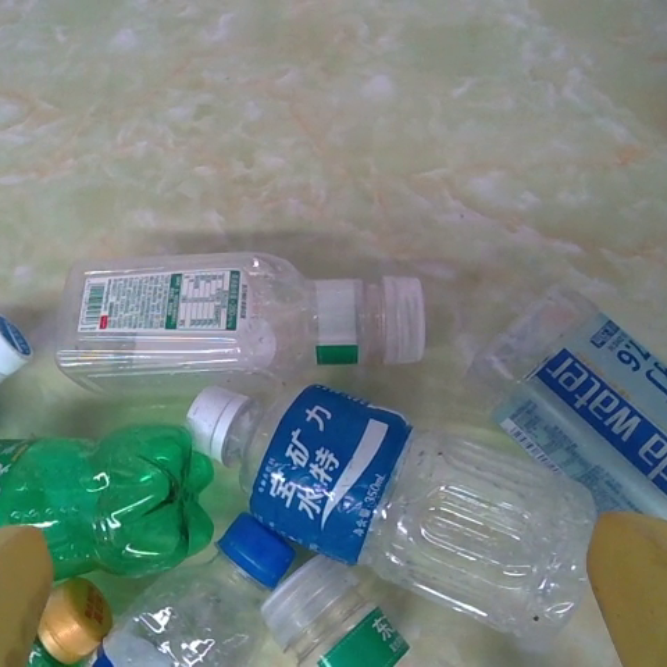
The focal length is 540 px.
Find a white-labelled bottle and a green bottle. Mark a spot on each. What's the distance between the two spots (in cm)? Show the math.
White-labelled bottle: pixel (202, 320), depth ≈ 22.8 cm
Green bottle: pixel (113, 500), depth ≈ 20.7 cm
Offset in the image plane ≈ 7.6 cm
Depth offset = 22.8 − 20.7 = 2.1 cm
Total distance = √(offset in the image plane² + depth offset²) = √(7.6² + 2.1²) = 7.9 cm
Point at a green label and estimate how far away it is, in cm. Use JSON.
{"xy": [373, 645], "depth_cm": 19.9}
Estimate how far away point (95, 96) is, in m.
0.359
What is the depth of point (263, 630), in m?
0.237
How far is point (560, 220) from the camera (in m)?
0.289
